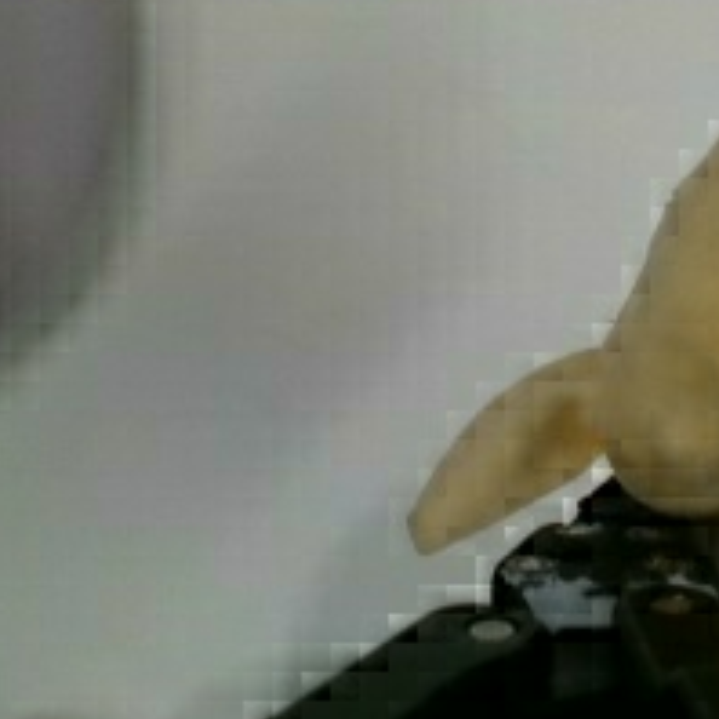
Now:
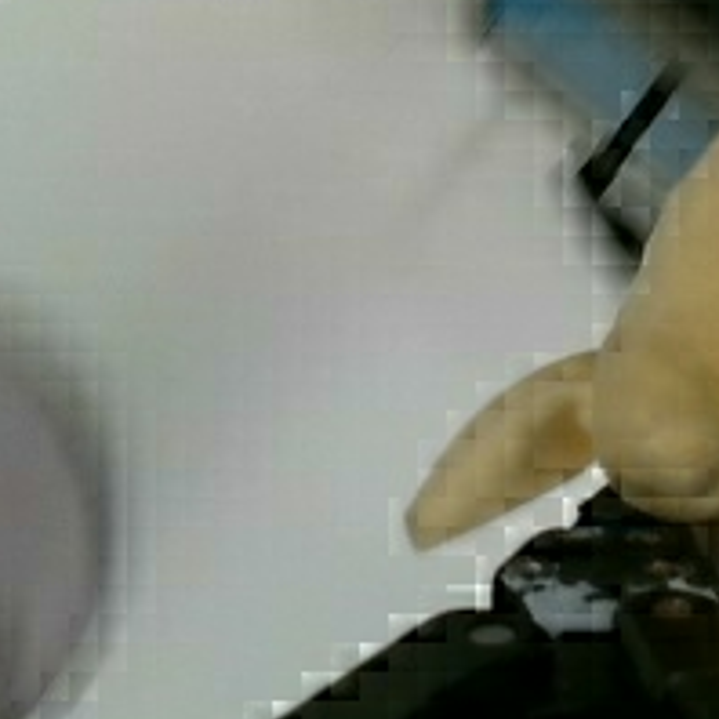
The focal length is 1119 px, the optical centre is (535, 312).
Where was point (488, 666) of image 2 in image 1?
on the gripper
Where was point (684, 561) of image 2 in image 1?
on the gripper
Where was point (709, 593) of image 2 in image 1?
on the gripper
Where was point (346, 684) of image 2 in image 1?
on the gripper
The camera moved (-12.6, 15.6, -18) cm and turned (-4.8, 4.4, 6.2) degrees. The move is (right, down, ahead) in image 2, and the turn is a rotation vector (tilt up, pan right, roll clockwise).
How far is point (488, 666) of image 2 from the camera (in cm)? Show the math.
Match in image 1: it moves with the camera, so can't triangulate
Depth ~ 10.2 cm
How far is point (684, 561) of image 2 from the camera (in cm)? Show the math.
Match in image 1: it moves with the camera, so can't triangulate
Depth ~ 12.9 cm
